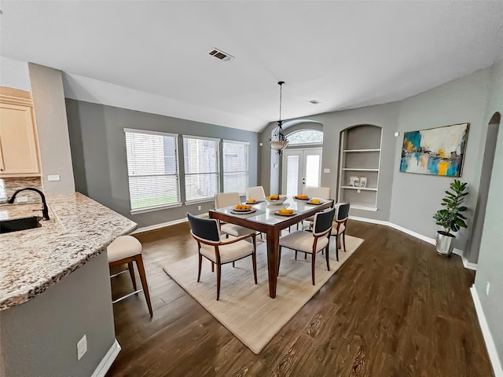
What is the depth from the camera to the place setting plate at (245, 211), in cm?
265.0
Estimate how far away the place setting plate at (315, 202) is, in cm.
318.5
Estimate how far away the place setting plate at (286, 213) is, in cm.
249.1
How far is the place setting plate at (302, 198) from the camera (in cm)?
349.2
